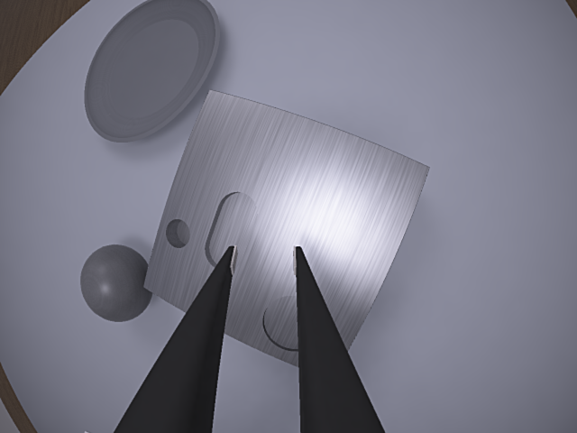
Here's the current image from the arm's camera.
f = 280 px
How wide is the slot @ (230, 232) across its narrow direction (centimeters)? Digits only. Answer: 2.6
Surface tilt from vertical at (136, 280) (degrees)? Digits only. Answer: 13
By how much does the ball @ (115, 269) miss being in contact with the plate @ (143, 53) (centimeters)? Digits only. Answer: 8.9
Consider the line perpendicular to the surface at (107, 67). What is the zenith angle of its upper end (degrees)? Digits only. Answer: 28
